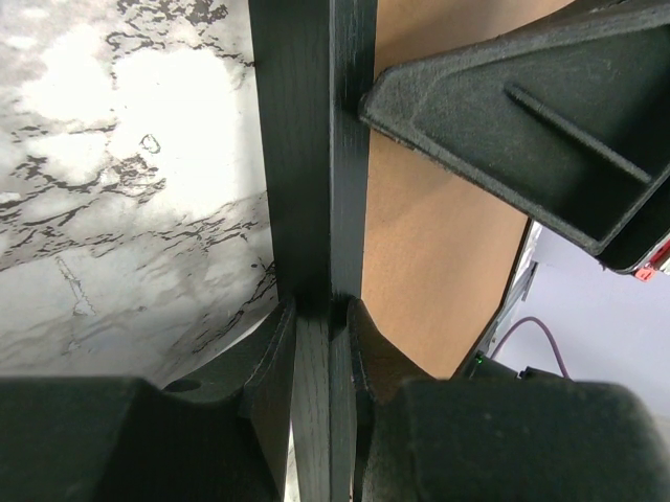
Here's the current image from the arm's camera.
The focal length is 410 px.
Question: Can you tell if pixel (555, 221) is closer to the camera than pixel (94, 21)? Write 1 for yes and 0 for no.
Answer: 0

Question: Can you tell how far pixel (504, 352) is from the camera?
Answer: Roughly 87.9 centimeters from the viewpoint.

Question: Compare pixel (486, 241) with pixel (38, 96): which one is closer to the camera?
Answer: That would be pixel (38, 96).

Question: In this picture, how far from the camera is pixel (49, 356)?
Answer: The depth is 9.0 centimeters.

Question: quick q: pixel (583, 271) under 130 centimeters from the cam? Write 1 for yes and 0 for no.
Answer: 1

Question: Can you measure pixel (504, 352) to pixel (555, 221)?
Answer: About 85.3 centimeters, straight-line.

